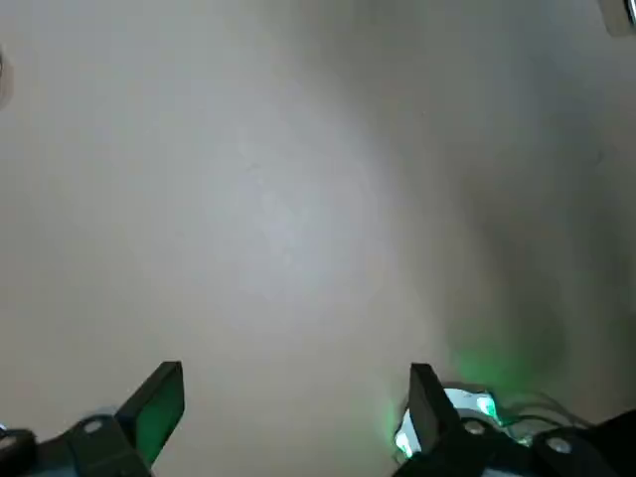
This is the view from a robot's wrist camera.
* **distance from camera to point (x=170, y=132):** 49.8 cm
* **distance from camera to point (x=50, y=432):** 67.1 cm
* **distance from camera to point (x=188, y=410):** 67.1 cm
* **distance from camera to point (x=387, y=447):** 72.7 cm
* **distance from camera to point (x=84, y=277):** 56.8 cm
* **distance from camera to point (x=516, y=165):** 53.7 cm
